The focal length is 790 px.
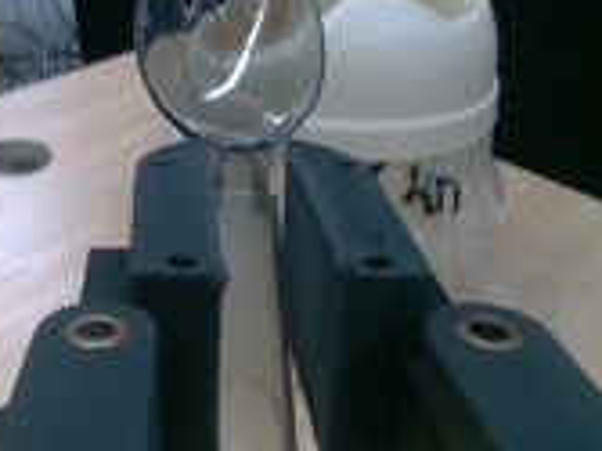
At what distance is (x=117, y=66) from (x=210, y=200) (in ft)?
1.886

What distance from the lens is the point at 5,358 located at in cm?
35.5

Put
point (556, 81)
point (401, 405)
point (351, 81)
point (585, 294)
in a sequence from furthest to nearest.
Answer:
point (556, 81)
point (585, 294)
point (351, 81)
point (401, 405)

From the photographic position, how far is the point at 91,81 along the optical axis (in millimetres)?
607

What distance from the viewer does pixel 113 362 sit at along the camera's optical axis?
0.065m

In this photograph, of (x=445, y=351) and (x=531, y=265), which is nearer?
(x=445, y=351)

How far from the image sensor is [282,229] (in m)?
0.109

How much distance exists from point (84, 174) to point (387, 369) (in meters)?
0.438

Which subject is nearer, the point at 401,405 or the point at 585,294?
the point at 401,405

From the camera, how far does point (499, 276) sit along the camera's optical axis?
1.533 feet

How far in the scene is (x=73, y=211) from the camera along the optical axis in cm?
45.8

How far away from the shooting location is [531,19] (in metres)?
1.078

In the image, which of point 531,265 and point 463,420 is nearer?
point 463,420

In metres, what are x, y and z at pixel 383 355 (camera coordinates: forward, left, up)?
(0.081, -0.008, -0.013)

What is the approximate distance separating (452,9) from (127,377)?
10.37 inches

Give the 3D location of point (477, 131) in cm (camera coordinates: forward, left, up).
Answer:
(32.0, -6.7, 3.7)

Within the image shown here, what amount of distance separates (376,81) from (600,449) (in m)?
0.236

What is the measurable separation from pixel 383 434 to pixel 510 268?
0.402 m

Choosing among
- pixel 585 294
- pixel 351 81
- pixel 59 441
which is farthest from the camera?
pixel 585 294

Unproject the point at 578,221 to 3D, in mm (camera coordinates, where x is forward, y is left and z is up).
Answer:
(525, -169, 4)

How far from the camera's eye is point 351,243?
0.084m

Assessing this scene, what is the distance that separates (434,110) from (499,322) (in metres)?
0.232

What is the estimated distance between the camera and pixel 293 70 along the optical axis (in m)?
0.134
